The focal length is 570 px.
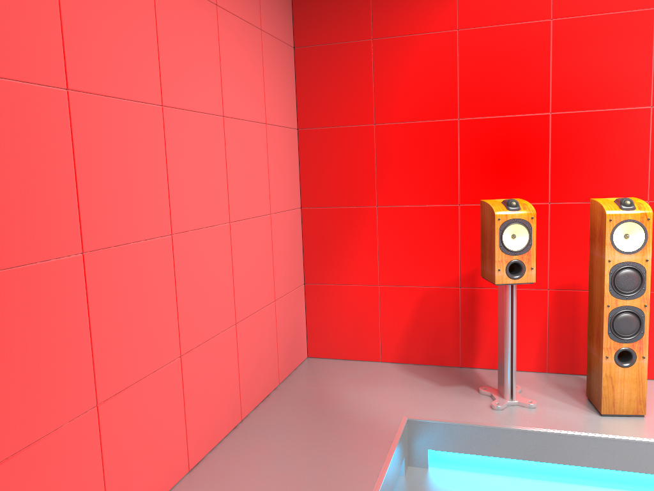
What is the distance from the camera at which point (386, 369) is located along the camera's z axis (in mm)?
3511

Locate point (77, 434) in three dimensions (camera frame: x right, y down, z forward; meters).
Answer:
(-0.77, 0.58, 1.75)

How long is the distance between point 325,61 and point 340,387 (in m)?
1.96

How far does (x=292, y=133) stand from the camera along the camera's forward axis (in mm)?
3510

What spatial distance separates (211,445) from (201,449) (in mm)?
92

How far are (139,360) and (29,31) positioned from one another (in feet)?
3.70

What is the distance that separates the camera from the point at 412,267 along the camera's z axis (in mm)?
3496

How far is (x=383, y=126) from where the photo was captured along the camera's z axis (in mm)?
3434

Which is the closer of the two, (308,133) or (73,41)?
(73,41)

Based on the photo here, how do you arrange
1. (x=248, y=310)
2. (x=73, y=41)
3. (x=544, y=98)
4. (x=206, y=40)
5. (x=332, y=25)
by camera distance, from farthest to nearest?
1. (x=332, y=25)
2. (x=544, y=98)
3. (x=248, y=310)
4. (x=206, y=40)
5. (x=73, y=41)

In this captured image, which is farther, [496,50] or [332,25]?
[332,25]

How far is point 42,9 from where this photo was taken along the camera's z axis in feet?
5.31

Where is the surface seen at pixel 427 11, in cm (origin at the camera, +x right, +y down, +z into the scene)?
(58, -135, 327)

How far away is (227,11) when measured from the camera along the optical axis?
269cm

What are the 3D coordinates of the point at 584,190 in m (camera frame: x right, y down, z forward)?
(1.43, -0.31, 3.15)

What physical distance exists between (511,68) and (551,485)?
85.5 inches

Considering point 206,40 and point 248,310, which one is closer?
point 206,40

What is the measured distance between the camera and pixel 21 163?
1.55 meters

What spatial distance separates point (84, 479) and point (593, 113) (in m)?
2.95

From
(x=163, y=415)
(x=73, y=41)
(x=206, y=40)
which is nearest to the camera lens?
(x=73, y=41)

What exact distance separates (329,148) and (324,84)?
39cm

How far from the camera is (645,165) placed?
3.04 metres

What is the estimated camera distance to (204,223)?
249 centimetres
